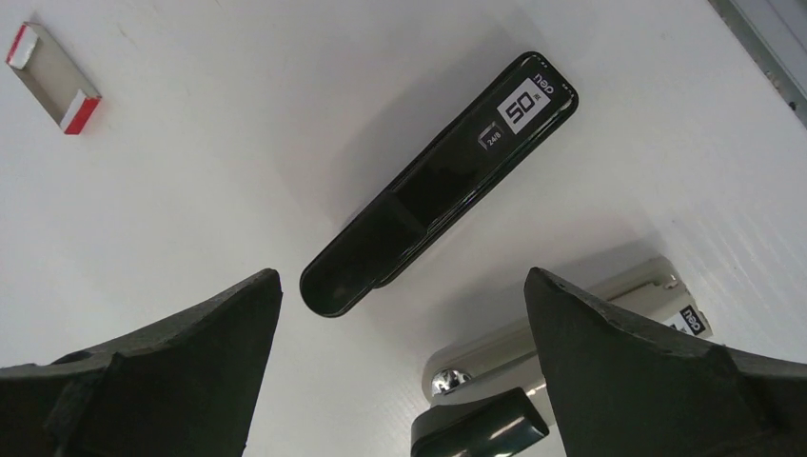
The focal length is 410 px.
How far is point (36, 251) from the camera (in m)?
0.336
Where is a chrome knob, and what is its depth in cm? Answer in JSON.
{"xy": [446, 381], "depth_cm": 23.7}
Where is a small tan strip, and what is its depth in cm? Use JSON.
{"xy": [52, 76], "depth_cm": 28.2}
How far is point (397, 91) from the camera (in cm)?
21.6
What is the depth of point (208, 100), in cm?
25.2
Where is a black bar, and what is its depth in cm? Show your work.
Pixel: (446, 181)
Endpoints: (307, 306), (559, 72)
Size in pixels = √((559 − 307)² + (306 − 72)²) = 344 px
True size ≈ 14.8 cm
Depth = focal length × true size / size in pixels = 410 × 14.8 / 344 = 17.6 cm
